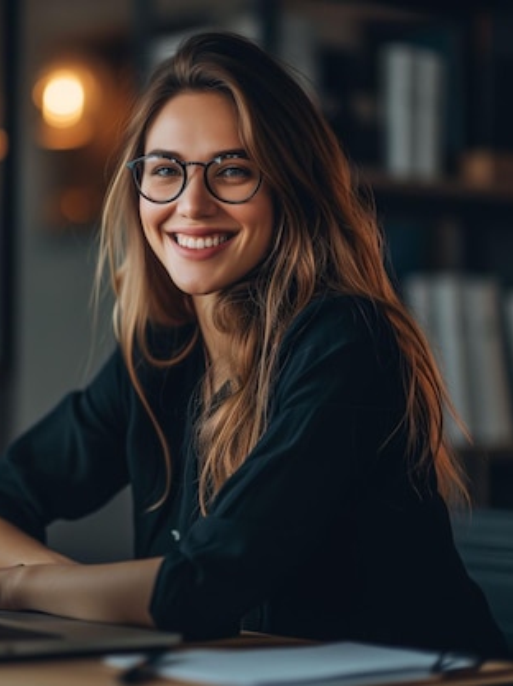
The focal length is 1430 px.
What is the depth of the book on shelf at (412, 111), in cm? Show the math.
Edge pixels: (411, 44), (411, 179)
Real size ≈ 30.2 cm
Size in the image = 179 - 44 = 135 px
Depth = focal length · real size / size in the image = 1430 · 30.2 / 135 = 319.9 cm
